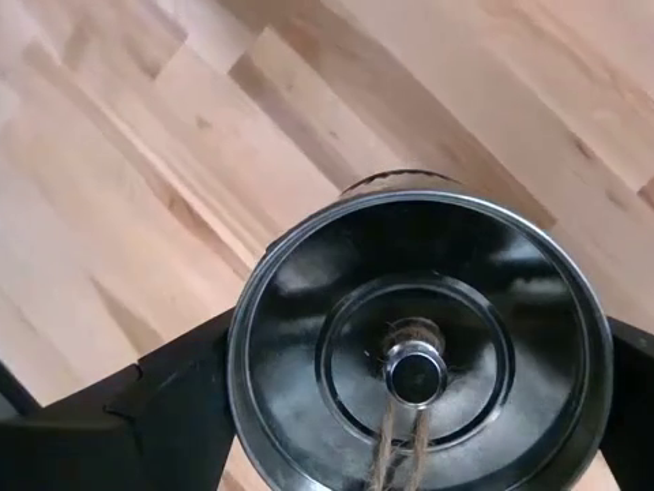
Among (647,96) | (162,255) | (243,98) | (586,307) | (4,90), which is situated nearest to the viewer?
(586,307)

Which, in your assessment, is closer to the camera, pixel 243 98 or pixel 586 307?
pixel 586 307

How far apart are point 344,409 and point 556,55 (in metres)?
0.267

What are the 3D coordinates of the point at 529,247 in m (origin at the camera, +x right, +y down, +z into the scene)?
(0.038, 0.000, 0.080)

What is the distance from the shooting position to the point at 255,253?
0.334 m

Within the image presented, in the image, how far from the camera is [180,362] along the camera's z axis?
76 mm

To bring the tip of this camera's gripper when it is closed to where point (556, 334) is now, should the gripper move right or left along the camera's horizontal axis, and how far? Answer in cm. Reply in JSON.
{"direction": "right", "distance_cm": 2.5}

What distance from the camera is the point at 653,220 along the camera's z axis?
10.01 inches

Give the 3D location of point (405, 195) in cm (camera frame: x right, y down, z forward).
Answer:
(1.4, -0.9, 7.7)

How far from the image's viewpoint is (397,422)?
8.7cm

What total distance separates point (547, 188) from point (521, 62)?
8.2cm

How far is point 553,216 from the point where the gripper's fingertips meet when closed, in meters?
0.209

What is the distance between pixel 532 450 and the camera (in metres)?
0.087

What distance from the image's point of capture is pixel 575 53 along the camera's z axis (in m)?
0.257

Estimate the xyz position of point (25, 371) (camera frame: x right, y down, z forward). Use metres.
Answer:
(-0.263, 0.110, 0.411)

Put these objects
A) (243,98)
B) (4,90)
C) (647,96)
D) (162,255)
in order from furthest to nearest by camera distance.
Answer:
1. (4,90)
2. (162,255)
3. (243,98)
4. (647,96)

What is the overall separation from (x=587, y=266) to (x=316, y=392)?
0.246 meters

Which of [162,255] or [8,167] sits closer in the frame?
[162,255]

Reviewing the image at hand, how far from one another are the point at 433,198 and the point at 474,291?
0.072ft

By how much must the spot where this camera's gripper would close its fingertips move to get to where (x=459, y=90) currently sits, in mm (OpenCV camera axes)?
(65, -119, 172)

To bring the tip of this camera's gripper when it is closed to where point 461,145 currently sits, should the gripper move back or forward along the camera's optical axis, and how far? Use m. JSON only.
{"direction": "forward", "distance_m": 0.176}

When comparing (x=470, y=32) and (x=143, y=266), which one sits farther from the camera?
(x=143, y=266)

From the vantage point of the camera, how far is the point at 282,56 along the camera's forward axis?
311 millimetres

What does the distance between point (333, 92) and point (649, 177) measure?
21.0 cm

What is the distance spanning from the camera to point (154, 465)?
2.59 inches

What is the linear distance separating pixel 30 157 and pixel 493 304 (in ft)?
1.354

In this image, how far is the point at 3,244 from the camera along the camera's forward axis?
15.79 inches
